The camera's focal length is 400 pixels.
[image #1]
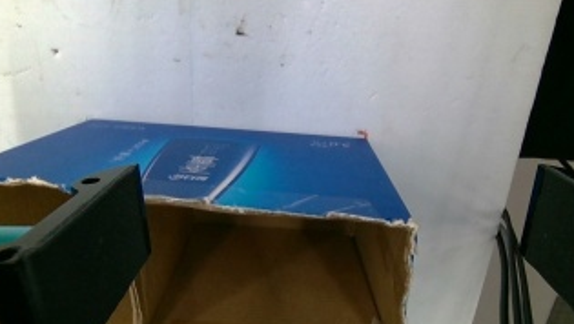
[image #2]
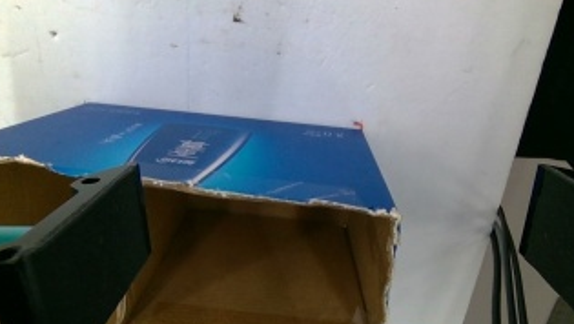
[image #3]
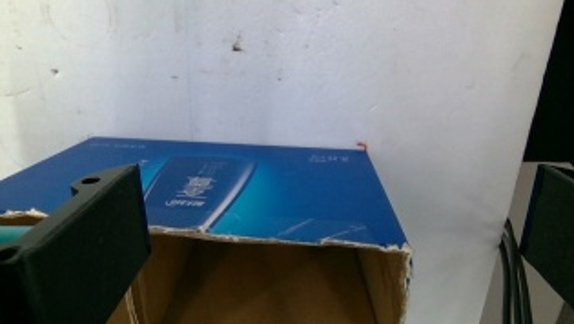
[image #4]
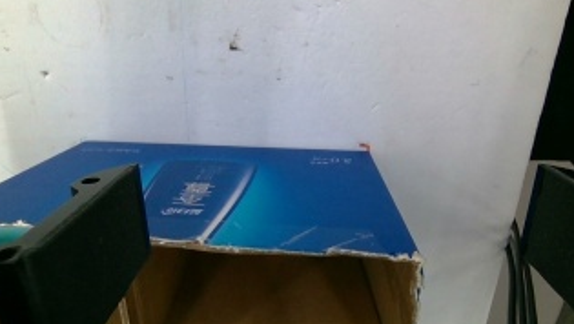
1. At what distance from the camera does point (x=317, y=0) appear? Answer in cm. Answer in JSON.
{"value_cm": 30.4}
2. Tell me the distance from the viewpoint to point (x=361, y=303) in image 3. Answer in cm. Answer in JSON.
{"value_cm": 29.7}
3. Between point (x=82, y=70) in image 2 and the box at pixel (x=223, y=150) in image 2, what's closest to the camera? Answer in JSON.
{"value": "box at pixel (x=223, y=150) in image 2"}
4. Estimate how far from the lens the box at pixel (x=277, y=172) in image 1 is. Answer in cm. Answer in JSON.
{"value_cm": 25.0}
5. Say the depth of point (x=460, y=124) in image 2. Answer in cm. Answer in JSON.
{"value_cm": 34.7}
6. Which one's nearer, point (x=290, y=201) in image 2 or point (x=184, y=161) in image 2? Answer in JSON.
{"value": "point (x=290, y=201) in image 2"}
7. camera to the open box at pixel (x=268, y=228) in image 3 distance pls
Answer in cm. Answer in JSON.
{"value_cm": 20.7}
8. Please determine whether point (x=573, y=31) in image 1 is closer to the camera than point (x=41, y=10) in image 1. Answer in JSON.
{"value": false}
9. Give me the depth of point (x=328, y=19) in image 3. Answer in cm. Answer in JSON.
{"value_cm": 31.9}
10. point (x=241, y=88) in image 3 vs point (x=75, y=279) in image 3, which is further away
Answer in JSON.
{"value": "point (x=241, y=88) in image 3"}
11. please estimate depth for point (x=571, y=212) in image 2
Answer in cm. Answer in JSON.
{"value_cm": 8.3}
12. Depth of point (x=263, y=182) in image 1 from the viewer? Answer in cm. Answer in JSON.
{"value_cm": 23.0}
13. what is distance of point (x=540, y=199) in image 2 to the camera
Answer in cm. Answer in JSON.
{"value_cm": 9.3}
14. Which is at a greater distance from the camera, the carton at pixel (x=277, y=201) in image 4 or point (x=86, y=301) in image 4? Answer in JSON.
{"value": "carton at pixel (x=277, y=201) in image 4"}
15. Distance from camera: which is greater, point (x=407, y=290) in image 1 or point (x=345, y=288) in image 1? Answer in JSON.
{"value": "point (x=345, y=288) in image 1"}
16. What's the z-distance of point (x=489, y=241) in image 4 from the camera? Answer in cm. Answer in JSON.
{"value_cm": 36.9}
